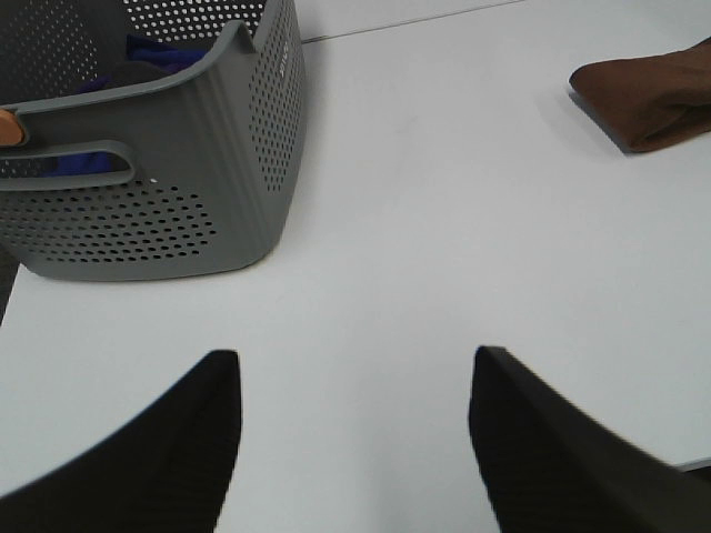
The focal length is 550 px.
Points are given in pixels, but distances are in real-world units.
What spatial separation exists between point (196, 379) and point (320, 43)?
0.661m

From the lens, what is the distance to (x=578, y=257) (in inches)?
17.24

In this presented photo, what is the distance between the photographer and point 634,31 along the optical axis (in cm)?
63.1

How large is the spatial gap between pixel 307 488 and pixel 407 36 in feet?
1.777

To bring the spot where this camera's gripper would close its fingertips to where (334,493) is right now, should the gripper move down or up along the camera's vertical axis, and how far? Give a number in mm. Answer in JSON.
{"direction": "down", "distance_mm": 125}

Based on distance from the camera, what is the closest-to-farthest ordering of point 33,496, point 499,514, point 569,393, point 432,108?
point 33,496, point 499,514, point 569,393, point 432,108

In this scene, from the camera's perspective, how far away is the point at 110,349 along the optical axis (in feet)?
1.428

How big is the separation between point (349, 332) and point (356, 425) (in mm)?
73

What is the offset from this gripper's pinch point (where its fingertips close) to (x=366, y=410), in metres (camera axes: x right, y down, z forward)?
(0.009, 0.084, 0.256)

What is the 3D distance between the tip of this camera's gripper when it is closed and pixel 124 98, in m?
0.270

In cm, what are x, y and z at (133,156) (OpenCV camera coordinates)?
(-14.4, -5.6, 36.1)

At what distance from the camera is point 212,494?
101mm

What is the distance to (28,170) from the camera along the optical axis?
1.333 ft

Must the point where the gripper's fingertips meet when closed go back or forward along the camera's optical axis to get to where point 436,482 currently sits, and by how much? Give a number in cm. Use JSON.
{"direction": "forward", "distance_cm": 22.0}

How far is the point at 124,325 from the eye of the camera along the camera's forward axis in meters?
0.449

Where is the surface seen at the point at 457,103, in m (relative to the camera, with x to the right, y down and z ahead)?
(0.110, -0.148, 0.585)

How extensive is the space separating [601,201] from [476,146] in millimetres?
128

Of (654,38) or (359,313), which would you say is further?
(654,38)

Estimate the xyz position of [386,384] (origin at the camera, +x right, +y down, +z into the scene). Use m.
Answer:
(0.023, 0.100, 0.387)

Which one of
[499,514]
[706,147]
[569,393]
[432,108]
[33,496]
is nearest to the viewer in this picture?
[33,496]

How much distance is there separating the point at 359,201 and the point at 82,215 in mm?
229

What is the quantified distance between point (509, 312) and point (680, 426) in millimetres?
127

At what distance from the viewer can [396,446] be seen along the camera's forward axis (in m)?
0.358

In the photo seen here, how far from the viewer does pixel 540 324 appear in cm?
40.3

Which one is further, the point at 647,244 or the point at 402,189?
the point at 402,189

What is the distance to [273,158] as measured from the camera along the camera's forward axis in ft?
1.504

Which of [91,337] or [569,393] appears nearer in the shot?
[569,393]
